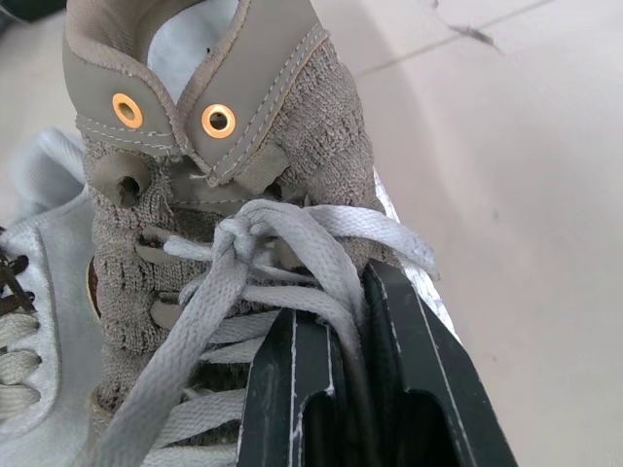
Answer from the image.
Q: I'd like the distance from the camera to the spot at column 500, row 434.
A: 5.5 centimeters
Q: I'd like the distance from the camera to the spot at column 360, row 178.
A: 9.8 centimeters
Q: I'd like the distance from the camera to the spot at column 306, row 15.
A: 9.0 centimeters
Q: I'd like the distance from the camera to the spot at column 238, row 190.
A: 10.1 centimeters
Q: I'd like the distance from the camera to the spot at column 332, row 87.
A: 9.4 centimeters
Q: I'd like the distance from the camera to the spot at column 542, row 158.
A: 14.0 centimeters
